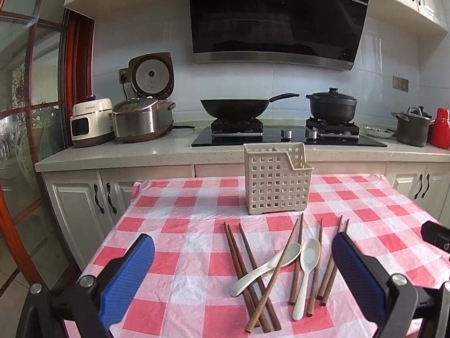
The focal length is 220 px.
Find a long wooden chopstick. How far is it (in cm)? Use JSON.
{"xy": [251, 324], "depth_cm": 21.9}
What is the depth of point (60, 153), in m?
0.774
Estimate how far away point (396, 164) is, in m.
0.744
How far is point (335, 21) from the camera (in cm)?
83.3
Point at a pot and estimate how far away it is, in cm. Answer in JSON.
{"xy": [332, 107], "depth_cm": 85.6}
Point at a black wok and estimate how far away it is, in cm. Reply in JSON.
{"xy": [231, 110], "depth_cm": 84.3}
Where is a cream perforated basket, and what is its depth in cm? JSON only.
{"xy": [278, 173], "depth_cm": 45.9}
